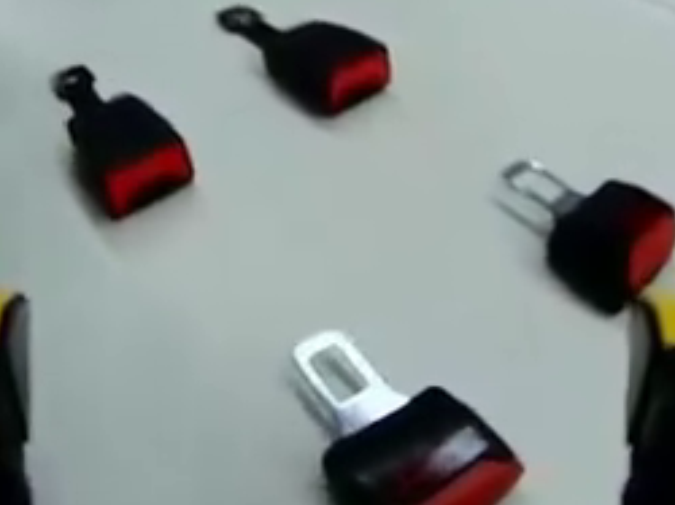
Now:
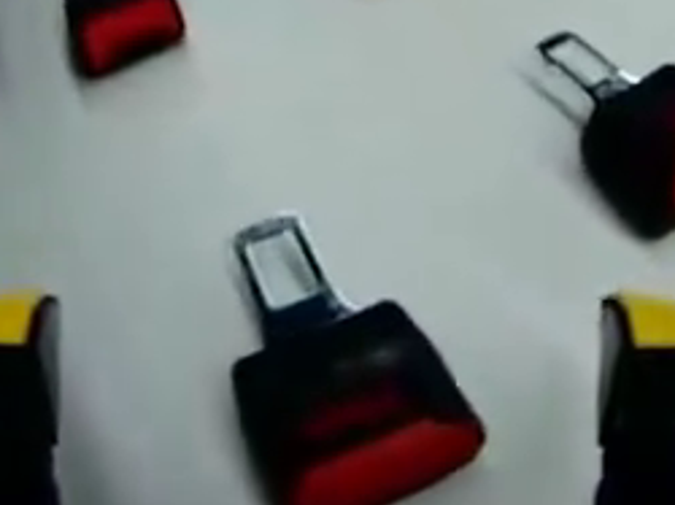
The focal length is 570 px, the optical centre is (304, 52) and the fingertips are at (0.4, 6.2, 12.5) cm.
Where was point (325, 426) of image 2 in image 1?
[403, 485]
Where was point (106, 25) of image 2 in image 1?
[126, 174]
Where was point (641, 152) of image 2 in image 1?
[598, 250]
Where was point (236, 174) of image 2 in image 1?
[265, 298]
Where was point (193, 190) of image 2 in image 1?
[232, 318]
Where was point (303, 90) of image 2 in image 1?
[310, 224]
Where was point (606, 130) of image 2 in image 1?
[567, 237]
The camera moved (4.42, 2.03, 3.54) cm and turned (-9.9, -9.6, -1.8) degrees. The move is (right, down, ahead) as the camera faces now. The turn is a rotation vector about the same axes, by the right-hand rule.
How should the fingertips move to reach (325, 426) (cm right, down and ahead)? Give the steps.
In image 1: (403, 485)
Lens distortion: too large to triangulate
Depth ≈ 10.1 cm
Right of the camera ≈ 0.4 cm
Down from the camera ≈ 7.9 cm
Offset = (right, down, depth) − fingertips = (0.4, 7.9, 10.1) − (0.4, 6.2, 12.5) = (0.0, 1.7, -2.4) cm
Would closing now pinch that exact spot? maybe
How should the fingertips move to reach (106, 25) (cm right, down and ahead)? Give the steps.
In image 1: (126, 174)
Lens distortion: small
Corrected for the turn = (126, 174) rotated by (9.9, 9.6, 1.8) degrees = (227, 67)
Parallax in x = 227 − 106 = 121 px
Pixels from centre = 227 − 304 = -77 px
Depth = (focal length × move right − pixels from centre × move ahead) / parallax = (570 × 4.42 − (-77) × 3.54) / 121 = (2519.4 − (-272.58)) / 121 = 2791.98 / 121 = 23.1 cm
Right of the camera ≈ -8.4 cm
Down from the camera ≈ -1.1 cm
Offset = (right, down, depth) − fingertips = (-8.4, -1.1, 23.1) − (0.4, 6.2, 12.5) = (-8.8, -7.3, 10.6) cm
Would closing now pinch that exact spot? no
